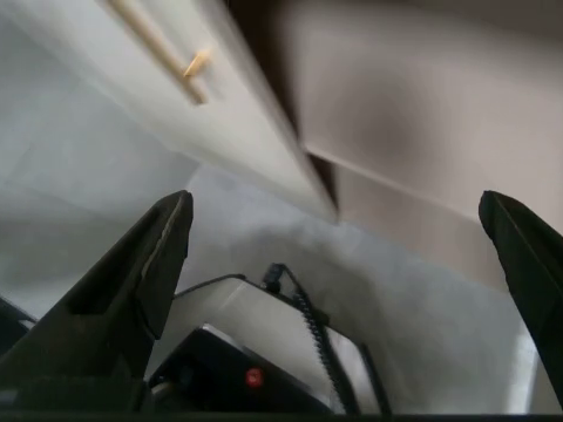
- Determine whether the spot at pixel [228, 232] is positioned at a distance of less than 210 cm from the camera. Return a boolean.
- True
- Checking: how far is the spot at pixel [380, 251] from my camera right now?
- Roughly 78 cm.
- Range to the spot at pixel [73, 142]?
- Roughly 68 cm.
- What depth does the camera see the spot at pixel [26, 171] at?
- Roughly 64 cm.
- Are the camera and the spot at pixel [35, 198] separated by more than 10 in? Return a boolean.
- True
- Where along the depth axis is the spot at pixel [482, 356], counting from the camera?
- Roughly 67 cm.
